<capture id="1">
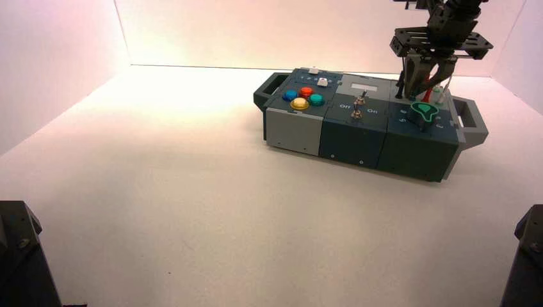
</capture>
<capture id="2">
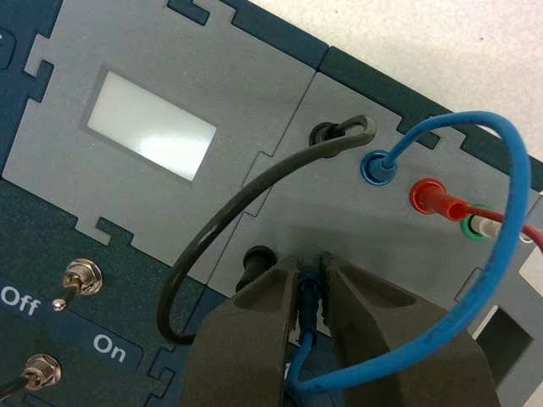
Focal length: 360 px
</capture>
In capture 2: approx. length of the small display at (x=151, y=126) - 49 mm
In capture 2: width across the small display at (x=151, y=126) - 25 mm
